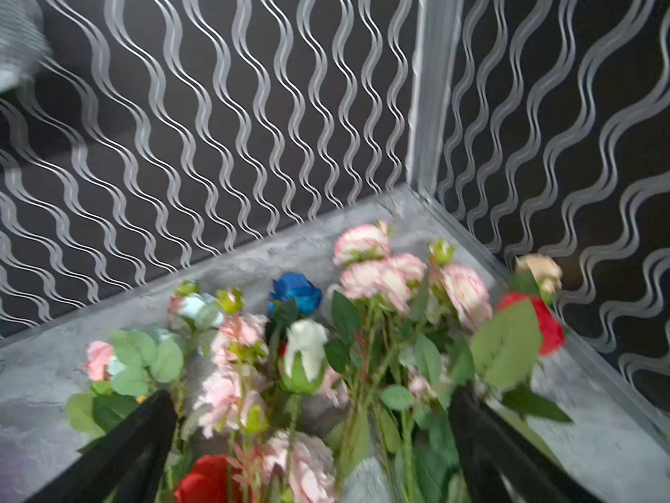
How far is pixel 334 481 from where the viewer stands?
0.237 meters

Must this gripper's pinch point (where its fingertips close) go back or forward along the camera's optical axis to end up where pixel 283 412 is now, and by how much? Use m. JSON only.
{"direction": "forward", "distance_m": 0.170}

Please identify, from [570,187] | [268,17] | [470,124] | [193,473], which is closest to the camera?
[193,473]

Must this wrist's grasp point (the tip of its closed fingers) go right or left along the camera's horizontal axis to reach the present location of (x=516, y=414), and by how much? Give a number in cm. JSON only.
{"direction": "right", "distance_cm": 15.4}

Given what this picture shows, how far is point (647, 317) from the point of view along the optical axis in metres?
0.293

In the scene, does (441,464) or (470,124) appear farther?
(470,124)

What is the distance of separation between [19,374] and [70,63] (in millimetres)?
408

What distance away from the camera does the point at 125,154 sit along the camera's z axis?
0.358 metres

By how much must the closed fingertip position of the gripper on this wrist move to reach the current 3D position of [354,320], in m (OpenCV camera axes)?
(0.026, 0.019, 0.205)

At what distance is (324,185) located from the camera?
51.5 centimetres

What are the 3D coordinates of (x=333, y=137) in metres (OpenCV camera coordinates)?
(-0.005, -0.178, 0.470)

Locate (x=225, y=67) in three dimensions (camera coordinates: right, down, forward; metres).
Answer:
(-0.145, -0.226, 0.357)

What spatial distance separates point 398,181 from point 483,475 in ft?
1.730

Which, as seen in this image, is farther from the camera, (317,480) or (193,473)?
(193,473)

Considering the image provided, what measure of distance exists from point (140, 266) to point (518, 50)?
59.8 centimetres

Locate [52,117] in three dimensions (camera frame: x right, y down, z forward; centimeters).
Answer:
(-34.2, -15.1, 31.2)

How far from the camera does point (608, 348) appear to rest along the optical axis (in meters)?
0.334

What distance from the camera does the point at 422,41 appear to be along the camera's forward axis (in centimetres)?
42.1

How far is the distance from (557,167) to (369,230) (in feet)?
0.702

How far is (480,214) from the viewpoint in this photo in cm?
45.0

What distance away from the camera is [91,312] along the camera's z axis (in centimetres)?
43.5

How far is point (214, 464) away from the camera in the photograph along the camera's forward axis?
0.253 metres

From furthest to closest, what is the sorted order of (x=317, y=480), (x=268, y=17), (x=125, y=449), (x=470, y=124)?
1. (x=470, y=124)
2. (x=268, y=17)
3. (x=317, y=480)
4. (x=125, y=449)

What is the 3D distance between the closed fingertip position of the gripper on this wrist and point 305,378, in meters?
0.163

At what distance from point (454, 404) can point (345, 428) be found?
203 millimetres

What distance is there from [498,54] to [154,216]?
510 mm

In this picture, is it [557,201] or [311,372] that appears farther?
[557,201]
